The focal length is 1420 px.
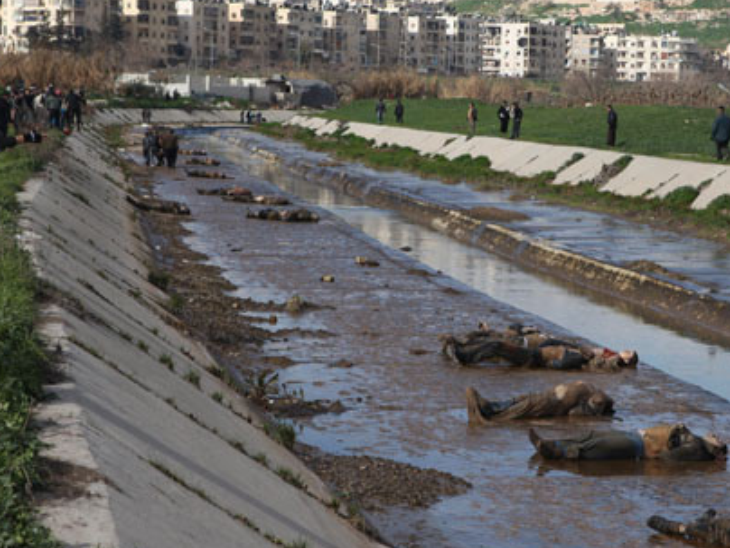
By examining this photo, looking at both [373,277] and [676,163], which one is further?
[676,163]

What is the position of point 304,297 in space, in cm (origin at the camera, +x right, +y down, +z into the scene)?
(-89, 35, 2103)

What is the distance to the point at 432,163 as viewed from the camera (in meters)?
51.2

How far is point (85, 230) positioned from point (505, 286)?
293 inches

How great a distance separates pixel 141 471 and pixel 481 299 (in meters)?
14.3

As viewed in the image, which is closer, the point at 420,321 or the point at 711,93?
the point at 420,321

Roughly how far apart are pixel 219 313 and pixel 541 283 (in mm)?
7909

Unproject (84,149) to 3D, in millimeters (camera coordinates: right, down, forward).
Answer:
(-8828, -3914, 45093)

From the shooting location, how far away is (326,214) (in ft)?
117

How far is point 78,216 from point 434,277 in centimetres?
601

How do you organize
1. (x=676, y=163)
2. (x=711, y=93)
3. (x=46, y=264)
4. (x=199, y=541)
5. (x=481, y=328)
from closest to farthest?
(x=199, y=541) → (x=46, y=264) → (x=481, y=328) → (x=676, y=163) → (x=711, y=93)

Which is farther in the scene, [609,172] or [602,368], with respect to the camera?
[609,172]

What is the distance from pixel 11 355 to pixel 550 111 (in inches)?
2651

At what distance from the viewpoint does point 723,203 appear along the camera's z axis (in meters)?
30.4

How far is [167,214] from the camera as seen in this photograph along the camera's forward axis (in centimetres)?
3349

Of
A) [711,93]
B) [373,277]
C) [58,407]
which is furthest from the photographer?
[711,93]

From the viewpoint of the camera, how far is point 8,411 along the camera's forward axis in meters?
7.46

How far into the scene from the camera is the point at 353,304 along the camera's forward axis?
20.3 m

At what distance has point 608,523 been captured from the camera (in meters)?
9.67

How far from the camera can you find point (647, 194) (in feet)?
114

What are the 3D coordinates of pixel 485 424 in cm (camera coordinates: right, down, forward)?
(108, 135, 1267)

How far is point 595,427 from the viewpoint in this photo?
41.2ft

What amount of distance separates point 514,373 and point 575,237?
1374cm
